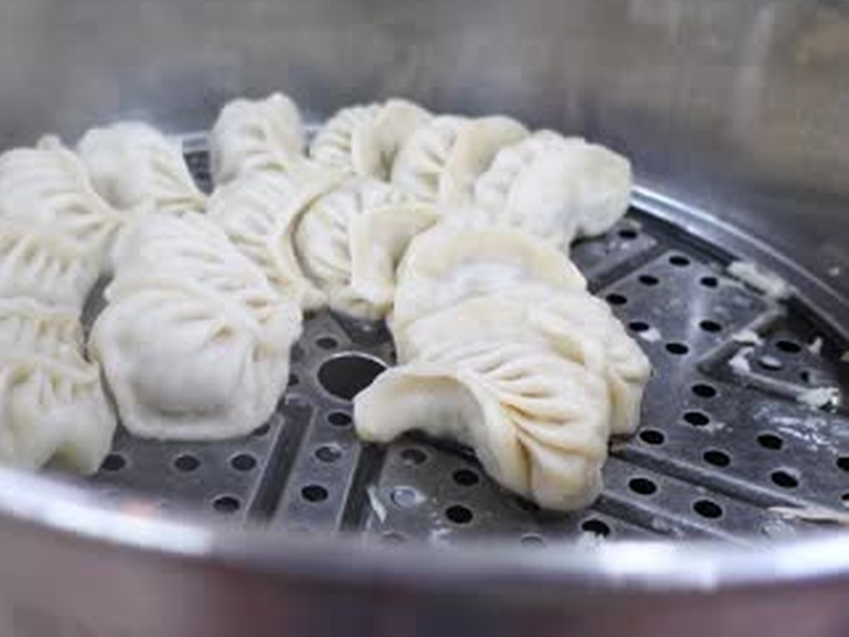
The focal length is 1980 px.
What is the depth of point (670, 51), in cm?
72.0
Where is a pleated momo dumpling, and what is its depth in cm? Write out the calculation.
Location: (501, 416)
Edges: (376, 379), (606, 445)
Span in the image = √((606 − 376)² + (445 − 379)²) = 239 px
True span ≈ 7.1 cm
Distance = focal length × true span / span in the image = 1980 × 7.1 / 239 = 58.8 cm
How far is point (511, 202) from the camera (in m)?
0.68
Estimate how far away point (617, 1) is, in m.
0.72
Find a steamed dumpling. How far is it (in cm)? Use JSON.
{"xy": [3, 408], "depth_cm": 58.0}
